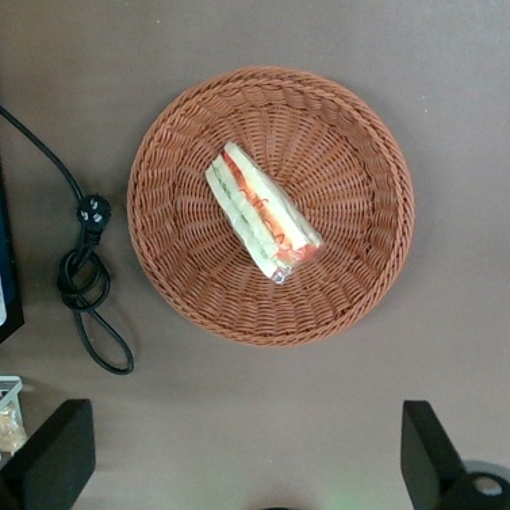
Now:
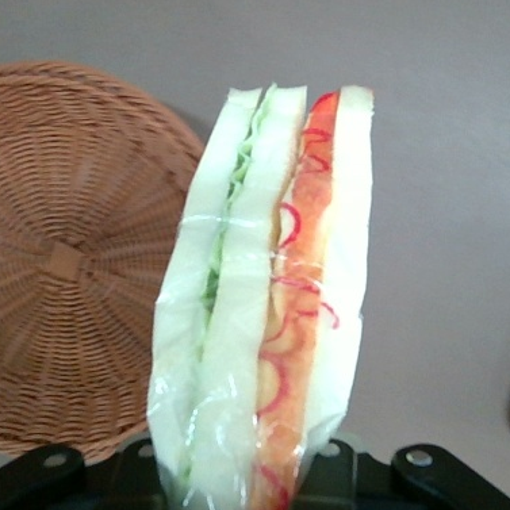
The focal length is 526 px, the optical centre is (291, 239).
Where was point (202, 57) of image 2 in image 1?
[334, 32]
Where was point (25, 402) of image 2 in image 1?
[264, 312]
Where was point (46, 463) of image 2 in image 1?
on the gripper
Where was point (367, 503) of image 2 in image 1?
on the gripper
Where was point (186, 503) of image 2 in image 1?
moved
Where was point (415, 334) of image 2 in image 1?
out of view
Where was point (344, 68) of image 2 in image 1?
[443, 12]
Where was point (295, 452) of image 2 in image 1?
moved
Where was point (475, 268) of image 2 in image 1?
out of view
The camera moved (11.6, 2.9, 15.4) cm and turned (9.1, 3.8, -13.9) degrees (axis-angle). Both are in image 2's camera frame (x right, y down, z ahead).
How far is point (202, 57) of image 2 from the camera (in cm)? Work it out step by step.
Match in image 1: (334, 32)
Lens distortion: small
With the camera's turn undone = (334, 32) rotated by (-9.1, -3.8, 13.9) degrees = (334, 135)
Parallax in x = 334 − 202 = 132 px
Pixels from centre = 334 − 291 = 43 px
Depth = (focal length × move right − pixels from centre × move ahead) / parallax = (526 × 11.6 − 43 × 15.4) / 132 = (6101.6 − 662.2) / 132 = 5439.4 / 132 = 41.2 cm
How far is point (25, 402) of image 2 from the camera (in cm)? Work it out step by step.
Match in image 1: (264, 312)
Lens distortion: small
With the camera's turn undone = (264, 312) rotated by (-9.1, -3.8, 13.9) degrees = (200, 386)
Parallax in x = 200 − 25 = 175 px
Pixels from centre = 200 − 291 = -91 px
Depth = (focal length × move right − pixels from centre × move ahead) / parallax = (526 × 11.6 − (-91) × 15.4) / 175 = (6101.6 − (-1401.4)) / 175 = 7503 / 175 = 42.9 cm
